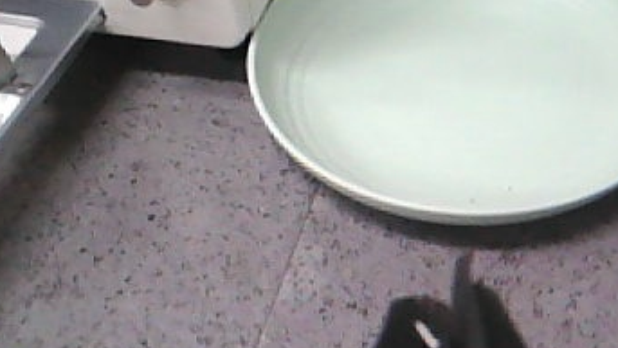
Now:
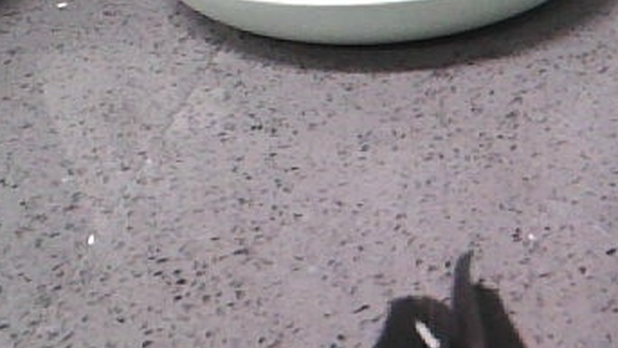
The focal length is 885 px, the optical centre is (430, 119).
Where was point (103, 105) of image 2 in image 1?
[221, 255]
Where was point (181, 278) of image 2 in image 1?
out of view
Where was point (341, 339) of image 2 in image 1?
out of view
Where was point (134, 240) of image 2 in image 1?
out of view
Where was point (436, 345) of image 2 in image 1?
on the gripper
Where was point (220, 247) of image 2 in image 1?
out of view
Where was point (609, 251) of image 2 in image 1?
out of view
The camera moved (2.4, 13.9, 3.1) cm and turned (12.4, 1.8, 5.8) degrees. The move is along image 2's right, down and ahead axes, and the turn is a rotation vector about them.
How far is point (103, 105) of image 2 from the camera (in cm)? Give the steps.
In image 1: (221, 255)
Lens distortion: small
With the camera's turn undone = (221, 255) rotated by (-12.4, -1.8, -5.8) degrees = (203, 487)
Parallax in y = 487 - 105 = 382 px
Pixels from centre = 487 - 119 = 368 px
Depth = (focal length * move down - pixels from centre * move ahead) / parallax = (885 * 13.9 - 368 * 3.1) / 382 = (12301.5 - 1140.8) / 382 = 11160.7 / 382 = 29.2 cm
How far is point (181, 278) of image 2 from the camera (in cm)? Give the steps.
In image 1: out of view, so can't triangulate
Estimated depth: about 21.9 cm
